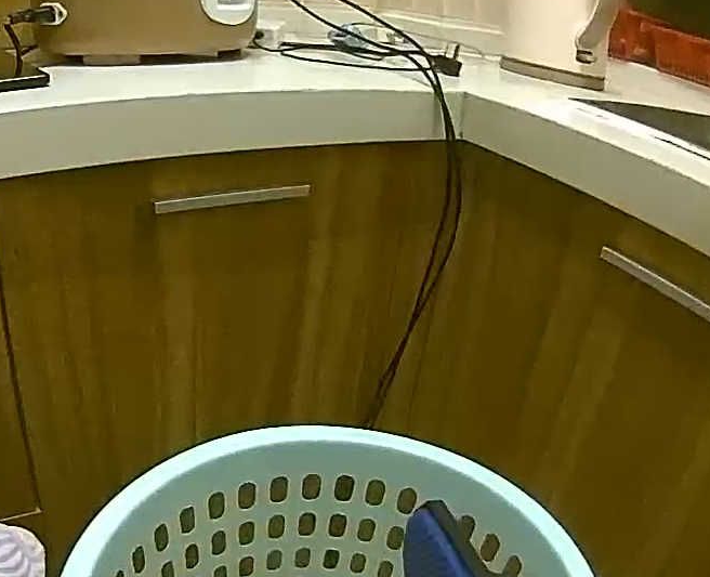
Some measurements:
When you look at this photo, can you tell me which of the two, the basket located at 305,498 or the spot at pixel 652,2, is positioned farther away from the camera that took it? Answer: the spot at pixel 652,2
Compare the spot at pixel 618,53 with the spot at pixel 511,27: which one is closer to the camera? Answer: the spot at pixel 511,27
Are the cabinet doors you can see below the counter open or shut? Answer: The cabinet doors are shut.
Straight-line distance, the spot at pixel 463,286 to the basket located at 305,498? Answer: 362 millimeters
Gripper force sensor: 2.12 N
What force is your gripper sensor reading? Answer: My gripper force sensor reads 2.12 N.
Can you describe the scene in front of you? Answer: I'm looking at the corner of a kitchen, with wooden cabinets under a white countertop. Appliances and loose cables sit on the counter, and some dark cables hang down over the edge. A pale turquoise plastic container with rows of holes is in the foreground, with a dark blue object in front of it.
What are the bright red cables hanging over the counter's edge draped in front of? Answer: The cables hanging over the edge are black rather than bright red, and they're draped in front of the wooden cabinets.
